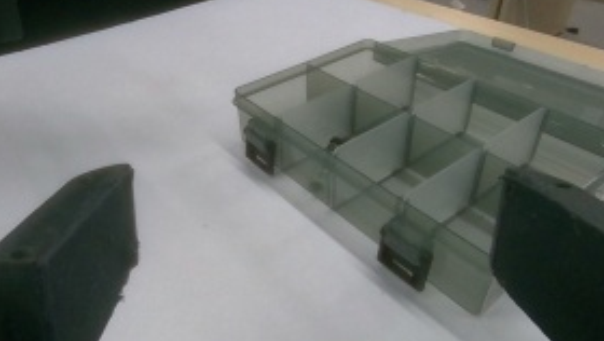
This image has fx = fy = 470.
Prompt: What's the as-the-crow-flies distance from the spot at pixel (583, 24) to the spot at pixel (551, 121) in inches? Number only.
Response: 88.4

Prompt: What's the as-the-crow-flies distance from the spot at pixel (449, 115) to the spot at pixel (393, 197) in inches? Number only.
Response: 4.7

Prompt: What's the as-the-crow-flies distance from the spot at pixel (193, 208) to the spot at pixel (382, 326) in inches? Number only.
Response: 5.1

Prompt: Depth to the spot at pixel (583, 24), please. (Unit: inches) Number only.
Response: 84.2

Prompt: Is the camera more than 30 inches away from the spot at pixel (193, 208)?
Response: no

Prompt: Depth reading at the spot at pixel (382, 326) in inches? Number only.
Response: 8.5

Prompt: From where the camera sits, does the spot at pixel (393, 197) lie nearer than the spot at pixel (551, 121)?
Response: yes

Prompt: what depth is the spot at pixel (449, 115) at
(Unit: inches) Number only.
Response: 12.3

